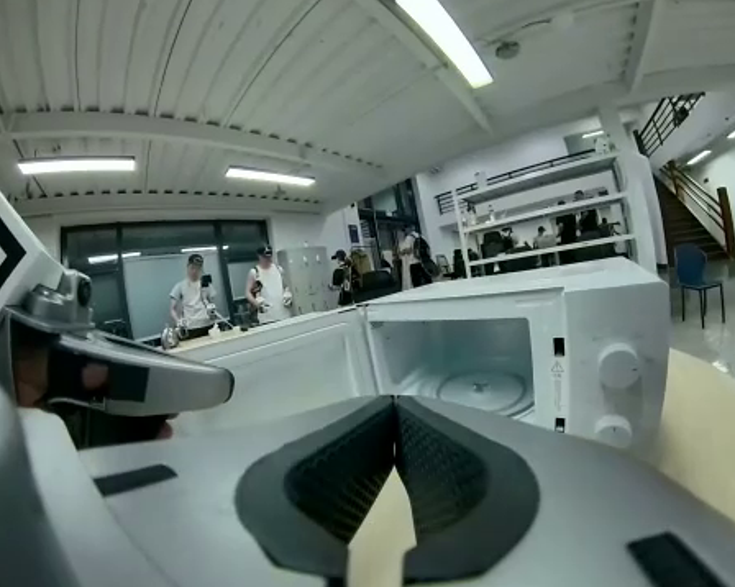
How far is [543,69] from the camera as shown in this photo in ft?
5.200

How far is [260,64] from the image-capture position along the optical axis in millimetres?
1465

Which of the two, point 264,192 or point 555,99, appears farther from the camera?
point 264,192

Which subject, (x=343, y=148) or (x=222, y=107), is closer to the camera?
(x=222, y=107)

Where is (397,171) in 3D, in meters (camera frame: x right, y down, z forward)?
(0.478, -2.039, 3.808)

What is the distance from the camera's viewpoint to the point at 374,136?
9.504 ft

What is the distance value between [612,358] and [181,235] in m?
5.080

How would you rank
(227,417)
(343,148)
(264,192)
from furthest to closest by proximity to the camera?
(264,192)
(343,148)
(227,417)

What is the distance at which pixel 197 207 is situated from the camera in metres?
3.516

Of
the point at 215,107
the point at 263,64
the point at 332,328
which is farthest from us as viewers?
the point at 215,107

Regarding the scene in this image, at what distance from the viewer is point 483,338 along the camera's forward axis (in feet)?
1.726

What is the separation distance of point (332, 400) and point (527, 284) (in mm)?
369

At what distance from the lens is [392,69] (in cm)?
173.2

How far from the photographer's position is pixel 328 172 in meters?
3.594

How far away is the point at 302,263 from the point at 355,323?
4.164 meters

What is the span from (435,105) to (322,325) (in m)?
3.043

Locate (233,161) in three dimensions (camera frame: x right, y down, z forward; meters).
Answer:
(-1.829, -1.716, 2.880)

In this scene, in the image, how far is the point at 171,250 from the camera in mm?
3653

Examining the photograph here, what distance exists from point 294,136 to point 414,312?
310.5 centimetres

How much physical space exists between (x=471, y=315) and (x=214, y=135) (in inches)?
117.00

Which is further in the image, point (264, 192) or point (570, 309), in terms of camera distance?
point (264, 192)

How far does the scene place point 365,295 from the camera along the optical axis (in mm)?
2196

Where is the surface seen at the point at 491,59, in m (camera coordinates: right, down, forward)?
(1.114, -2.200, 1.565)
